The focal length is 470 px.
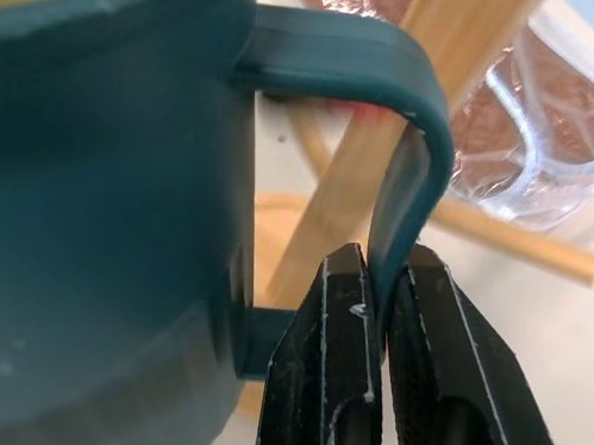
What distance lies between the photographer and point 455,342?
0.065 m

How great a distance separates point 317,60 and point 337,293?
0.113ft

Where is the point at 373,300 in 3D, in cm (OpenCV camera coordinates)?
(1.3, 1.3, 8.0)

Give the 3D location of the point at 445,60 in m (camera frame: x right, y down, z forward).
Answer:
(0.032, -0.034, 0.096)

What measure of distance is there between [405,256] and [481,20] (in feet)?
0.166

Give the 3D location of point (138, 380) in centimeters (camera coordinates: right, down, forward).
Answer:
(-2.7, 2.7, 8.3)

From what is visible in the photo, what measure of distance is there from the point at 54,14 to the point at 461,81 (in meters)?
0.078

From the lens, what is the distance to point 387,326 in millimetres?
81

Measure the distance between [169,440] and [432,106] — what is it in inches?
3.36

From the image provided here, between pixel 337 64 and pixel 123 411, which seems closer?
pixel 337 64

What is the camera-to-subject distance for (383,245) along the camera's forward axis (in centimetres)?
7.7

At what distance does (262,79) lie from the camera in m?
0.061

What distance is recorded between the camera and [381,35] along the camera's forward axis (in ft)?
0.218

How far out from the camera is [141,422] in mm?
91

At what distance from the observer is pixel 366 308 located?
70 mm

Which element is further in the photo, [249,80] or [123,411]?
[123,411]

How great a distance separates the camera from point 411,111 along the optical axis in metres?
0.061

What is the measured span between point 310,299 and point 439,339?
0.068 ft

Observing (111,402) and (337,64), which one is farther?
(111,402)

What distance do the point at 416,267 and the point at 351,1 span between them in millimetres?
269

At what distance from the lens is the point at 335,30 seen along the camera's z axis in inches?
2.58
